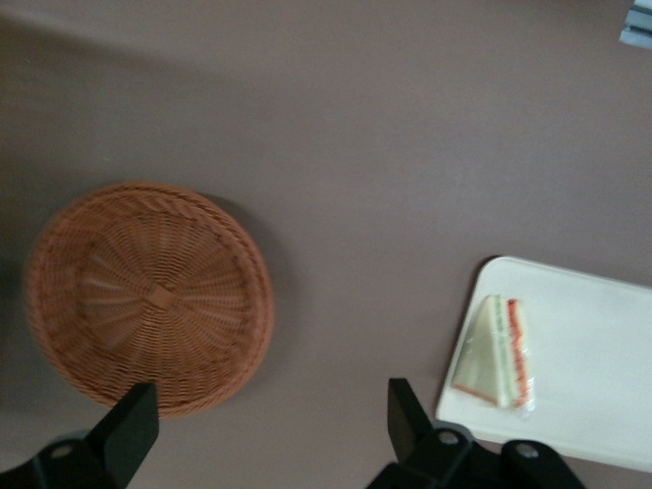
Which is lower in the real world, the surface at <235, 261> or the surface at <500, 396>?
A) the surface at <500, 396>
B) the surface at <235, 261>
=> B)
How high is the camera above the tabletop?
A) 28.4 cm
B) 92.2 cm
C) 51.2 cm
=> C)
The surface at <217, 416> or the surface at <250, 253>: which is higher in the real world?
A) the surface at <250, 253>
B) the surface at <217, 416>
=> A)
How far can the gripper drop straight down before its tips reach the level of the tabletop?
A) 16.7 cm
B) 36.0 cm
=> B)
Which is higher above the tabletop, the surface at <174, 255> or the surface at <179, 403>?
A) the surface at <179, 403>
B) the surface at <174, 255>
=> A)
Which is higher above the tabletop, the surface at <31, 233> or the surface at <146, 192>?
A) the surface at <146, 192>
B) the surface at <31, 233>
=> A)
